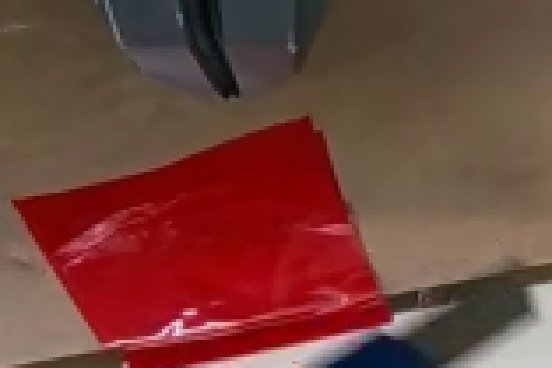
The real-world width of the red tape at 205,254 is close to 4.9 cm.
